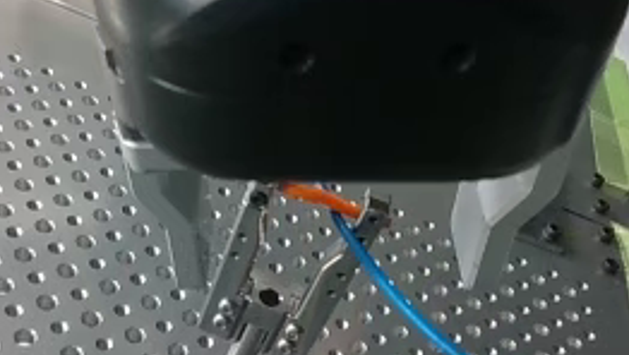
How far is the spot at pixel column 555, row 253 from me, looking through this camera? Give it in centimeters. 45.8 centimeters
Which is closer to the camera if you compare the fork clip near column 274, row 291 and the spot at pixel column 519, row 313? the fork clip near column 274, row 291
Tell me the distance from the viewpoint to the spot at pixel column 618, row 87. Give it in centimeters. 66.3 centimeters
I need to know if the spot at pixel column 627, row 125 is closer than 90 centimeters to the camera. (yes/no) yes
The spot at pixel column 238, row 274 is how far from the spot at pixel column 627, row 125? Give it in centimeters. 51.5 centimeters
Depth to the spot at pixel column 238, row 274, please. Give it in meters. 0.185 meters
